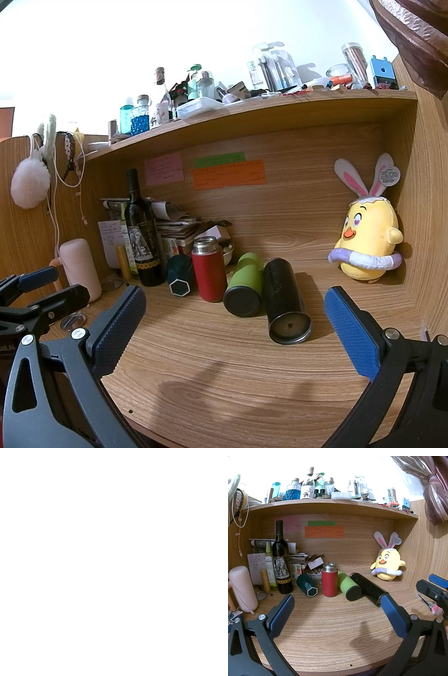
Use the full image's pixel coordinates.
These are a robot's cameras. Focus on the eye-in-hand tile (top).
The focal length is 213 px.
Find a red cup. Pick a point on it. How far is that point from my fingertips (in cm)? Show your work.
Where the fingertips would meet: pixel (236, 287), depth: about 12.9 cm
Red cup: pixel (209, 272), depth: about 40.6 cm
Ahead = object depth - fingertip depth = 40.6 - 12.9 = 27.7 cm
Right of the fingertips: about -4.9 cm
Down from the fingertips: about 4.8 cm
Total distance = sqrt(ahead^2 + right^2 + down^2) = sqrt(27.7^2 + (-4.9)^2 + 4.8^2) = 28.5 cm
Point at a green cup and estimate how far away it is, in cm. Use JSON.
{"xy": [245, 283], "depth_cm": 35.7}
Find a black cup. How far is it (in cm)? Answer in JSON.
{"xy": [284, 304], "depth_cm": 28.5}
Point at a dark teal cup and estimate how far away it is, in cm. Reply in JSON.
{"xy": [180, 275], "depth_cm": 44.6}
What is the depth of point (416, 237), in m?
0.290
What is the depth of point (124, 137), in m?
0.439
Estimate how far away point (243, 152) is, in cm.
54.1
